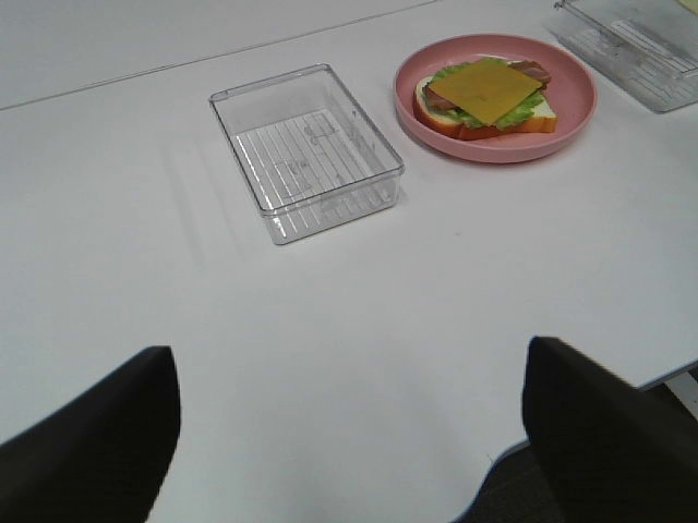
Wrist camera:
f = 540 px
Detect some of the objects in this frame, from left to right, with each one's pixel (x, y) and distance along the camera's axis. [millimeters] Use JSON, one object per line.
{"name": "clear plastic basket", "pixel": [310, 157], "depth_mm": 555}
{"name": "yellow cheese slice", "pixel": [485, 89], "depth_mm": 557}
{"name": "green lettuce leaf", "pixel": [522, 111], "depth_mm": 547}
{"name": "bacon slice", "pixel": [534, 70], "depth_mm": 576}
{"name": "bread slice", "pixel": [543, 119], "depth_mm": 544}
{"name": "pink plate", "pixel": [572, 93], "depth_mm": 581}
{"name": "clear plastic basket", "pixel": [648, 48], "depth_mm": 649}

